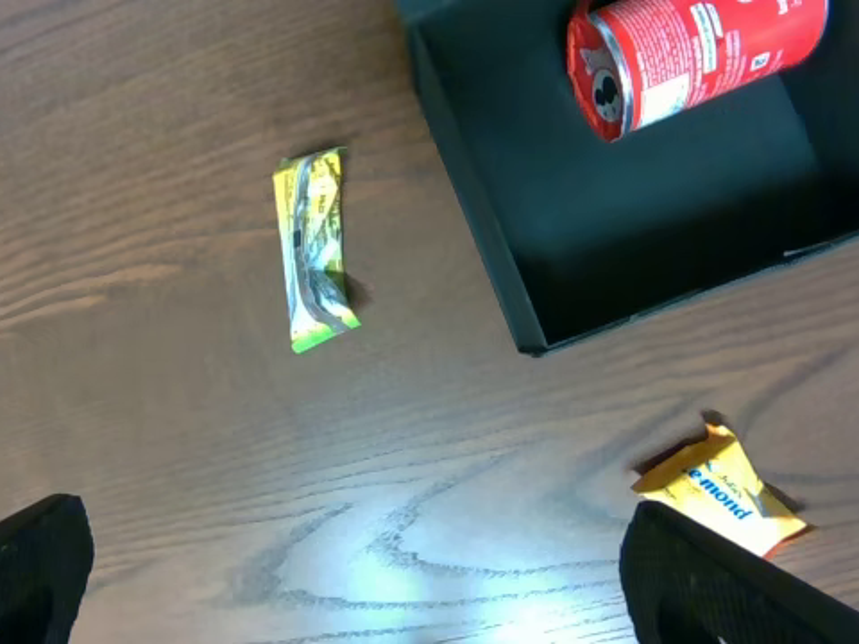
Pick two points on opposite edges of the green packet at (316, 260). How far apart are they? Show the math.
Real span ≈ 11.3 cm
Opposite edges: (305, 156), (325, 339)
Apparent span = sqrt((325 - 305)^2 + (339 - 156)^2) = 184 px
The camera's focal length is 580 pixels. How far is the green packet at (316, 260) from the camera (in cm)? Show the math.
Distance from the camera = focal length * real span / apparent span = 580 * 11.3 / 184 = 35.6 cm
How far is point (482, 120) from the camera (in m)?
0.361
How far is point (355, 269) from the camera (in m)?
0.375
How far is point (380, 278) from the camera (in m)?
0.372
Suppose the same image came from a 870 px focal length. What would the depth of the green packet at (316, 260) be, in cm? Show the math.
Distance from the camera = focal length * real span / apparent span = 870 * 11.3 / 184 = 53.4 cm
